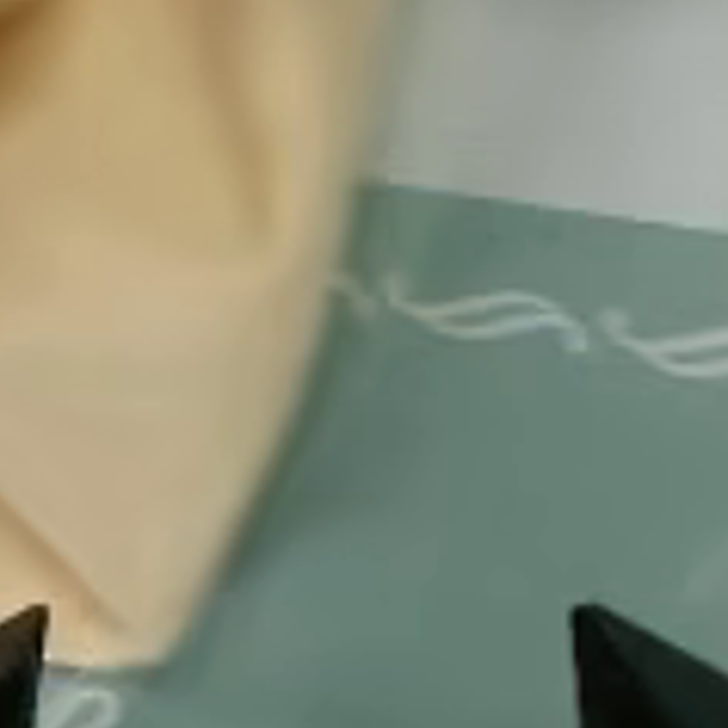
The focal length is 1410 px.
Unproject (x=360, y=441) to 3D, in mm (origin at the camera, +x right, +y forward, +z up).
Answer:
(-1, 247, -13)

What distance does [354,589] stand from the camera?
256mm

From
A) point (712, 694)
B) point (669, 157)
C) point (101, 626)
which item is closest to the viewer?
point (712, 694)

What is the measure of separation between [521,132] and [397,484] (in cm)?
6.5

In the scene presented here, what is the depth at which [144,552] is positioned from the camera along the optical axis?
0.827 feet

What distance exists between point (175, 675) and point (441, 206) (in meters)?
0.109

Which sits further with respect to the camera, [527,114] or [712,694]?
[527,114]

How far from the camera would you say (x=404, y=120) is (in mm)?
227

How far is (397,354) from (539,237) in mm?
32

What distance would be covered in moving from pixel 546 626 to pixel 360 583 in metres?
0.034

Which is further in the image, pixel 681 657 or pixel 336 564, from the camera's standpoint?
pixel 336 564

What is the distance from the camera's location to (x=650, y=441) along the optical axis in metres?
0.229

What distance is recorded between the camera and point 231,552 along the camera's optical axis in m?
0.261

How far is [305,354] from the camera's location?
24.2 centimetres

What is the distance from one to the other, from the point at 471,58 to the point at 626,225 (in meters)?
0.035

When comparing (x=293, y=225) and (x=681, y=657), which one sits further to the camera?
(x=293, y=225)

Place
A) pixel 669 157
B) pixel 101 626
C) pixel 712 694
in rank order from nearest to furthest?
pixel 712 694 < pixel 669 157 < pixel 101 626

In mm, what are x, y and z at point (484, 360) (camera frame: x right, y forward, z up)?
(20, 234, 0)

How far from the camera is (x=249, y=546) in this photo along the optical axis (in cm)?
26.0

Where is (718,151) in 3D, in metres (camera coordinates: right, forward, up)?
(0.052, 0.213, 0.032)

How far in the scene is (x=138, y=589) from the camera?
0.255 meters

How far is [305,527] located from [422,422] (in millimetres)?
32

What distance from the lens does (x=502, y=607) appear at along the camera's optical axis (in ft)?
0.811
